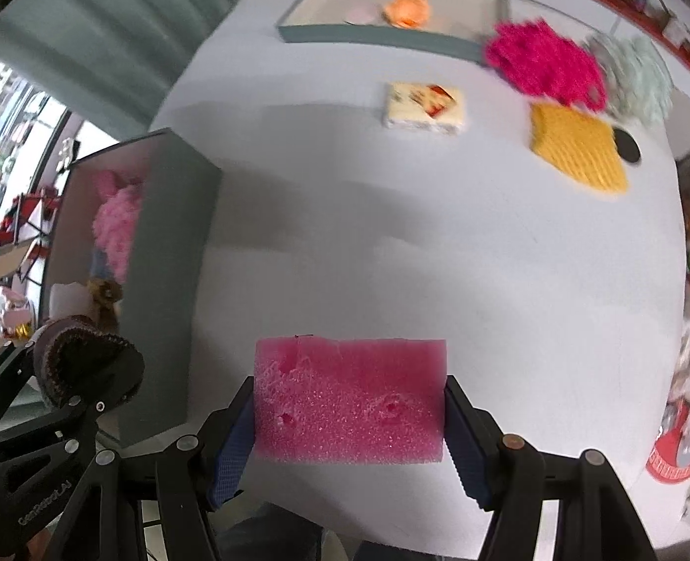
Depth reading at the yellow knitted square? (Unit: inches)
8.9 in
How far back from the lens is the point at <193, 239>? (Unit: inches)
11.0 in
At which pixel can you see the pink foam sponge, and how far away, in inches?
<350, 400>, 3.9 in
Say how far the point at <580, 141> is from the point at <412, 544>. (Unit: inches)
17.8 in
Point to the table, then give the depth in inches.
<406, 243>, 10.1 in
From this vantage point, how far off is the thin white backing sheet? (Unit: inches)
not visible
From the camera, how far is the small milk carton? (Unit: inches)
no small milk carton in this image
